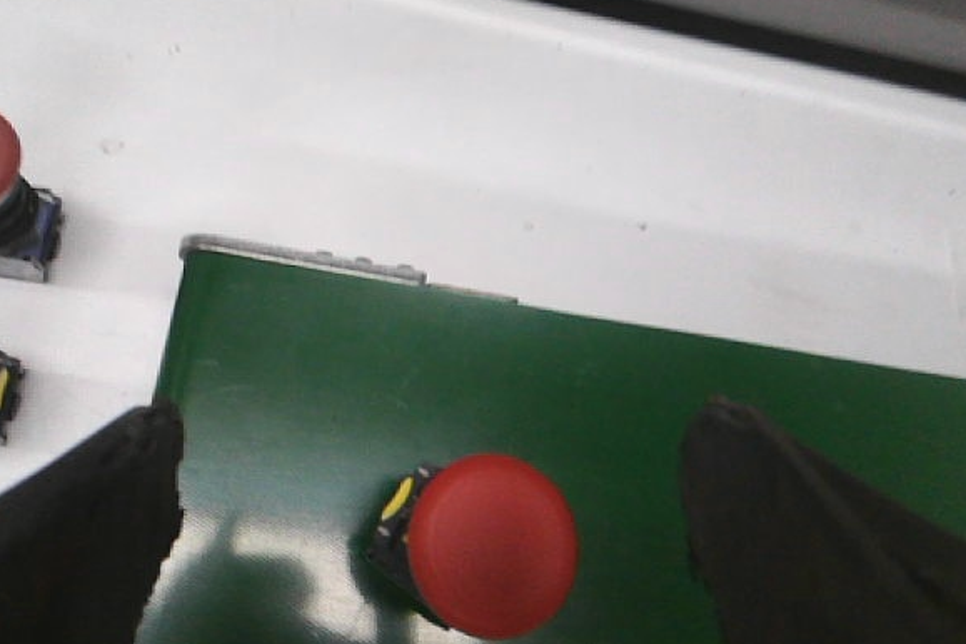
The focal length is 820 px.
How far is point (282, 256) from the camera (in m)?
0.264
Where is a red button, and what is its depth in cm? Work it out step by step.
Pixel: (491, 529)
Endpoints: (407, 546), (576, 546)
Span in pixels = 576 - 407 = 169 px
Real span ≈ 3.6 cm
Depth = focal length * real span / span in pixels = 820 * 3.6 / 169 = 17.5 cm
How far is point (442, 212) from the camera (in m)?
0.357
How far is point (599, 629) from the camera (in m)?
0.246
